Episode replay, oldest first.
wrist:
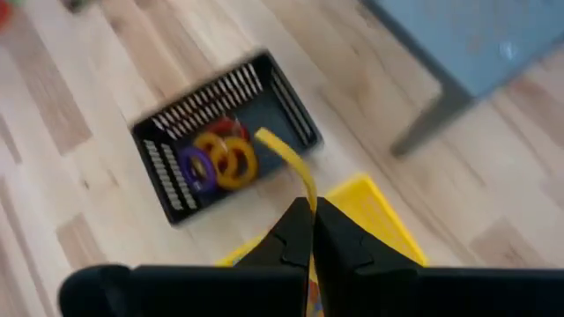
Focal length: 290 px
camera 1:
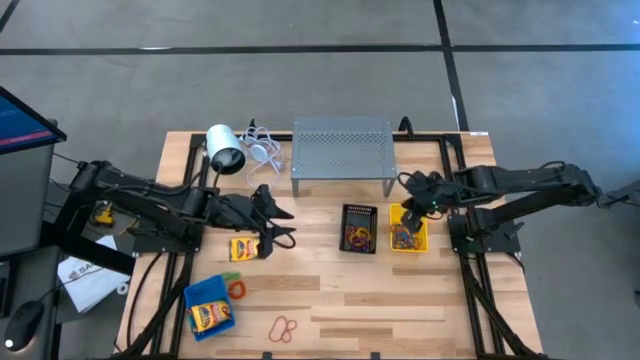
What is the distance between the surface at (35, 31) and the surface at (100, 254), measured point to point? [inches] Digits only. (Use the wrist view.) 12.6
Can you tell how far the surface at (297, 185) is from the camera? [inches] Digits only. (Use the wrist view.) 11.8
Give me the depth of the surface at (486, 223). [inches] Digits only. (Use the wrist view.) 10.7
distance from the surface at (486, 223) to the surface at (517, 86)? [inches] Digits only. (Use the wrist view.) 5.8
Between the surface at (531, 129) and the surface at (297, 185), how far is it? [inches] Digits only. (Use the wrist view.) 9.5
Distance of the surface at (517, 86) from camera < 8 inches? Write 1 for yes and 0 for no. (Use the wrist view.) 0
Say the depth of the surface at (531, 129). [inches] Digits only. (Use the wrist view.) 11.1
